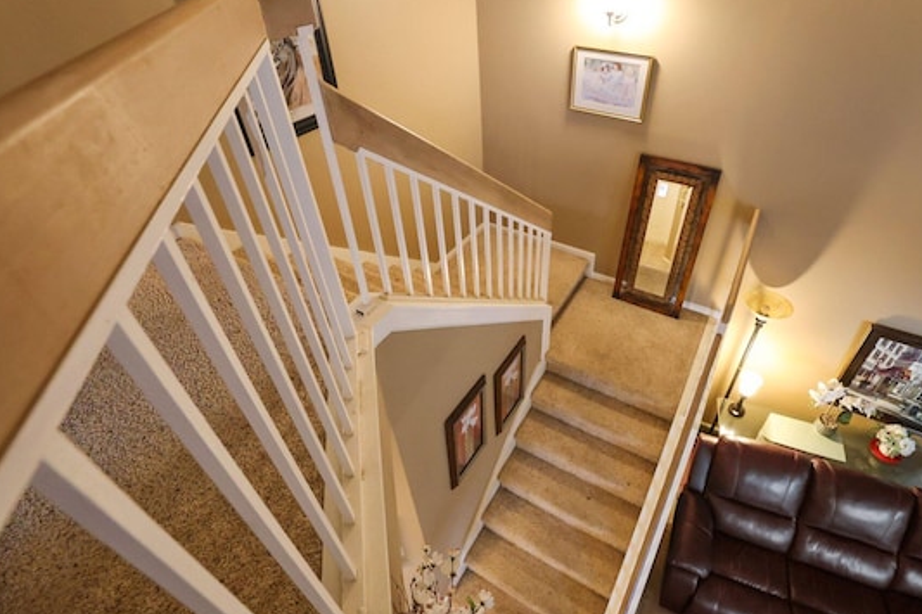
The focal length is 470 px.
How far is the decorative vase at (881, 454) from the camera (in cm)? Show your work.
Edges: (869, 442), (899, 463)
Real size ≈ 26.6 cm
Apparent size = √((899 - 869)² + (463 - 442)²) = 37 px
Depth = focal length · real size / apparent size = 470 · 26.6 / 37 = 337.9 cm
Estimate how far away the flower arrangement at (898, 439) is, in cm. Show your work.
Edges: (876, 441), (915, 441)
Real size ≈ 27.2 cm
Apparent size = 915 - 876 = 39 px
Depth = focal length · real size / apparent size = 470 · 27.2 / 39 = 327.8 cm
